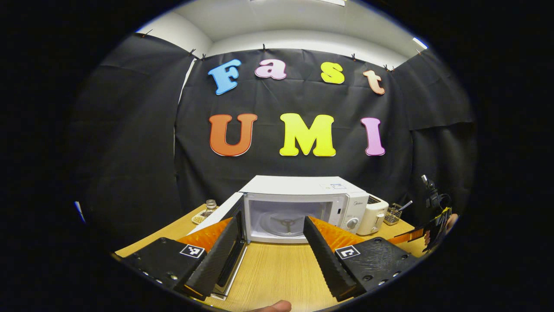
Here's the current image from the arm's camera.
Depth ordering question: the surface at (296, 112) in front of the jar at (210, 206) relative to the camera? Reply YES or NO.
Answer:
NO
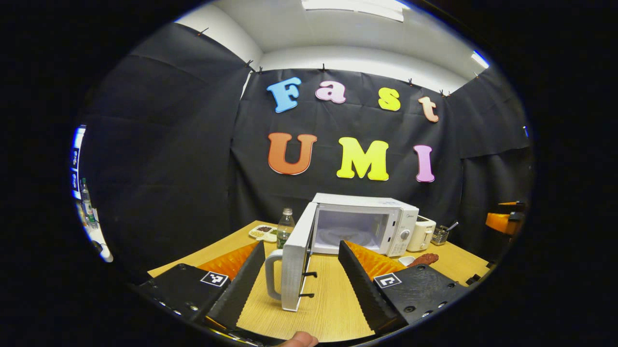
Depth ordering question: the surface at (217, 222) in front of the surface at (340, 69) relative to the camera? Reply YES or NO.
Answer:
YES
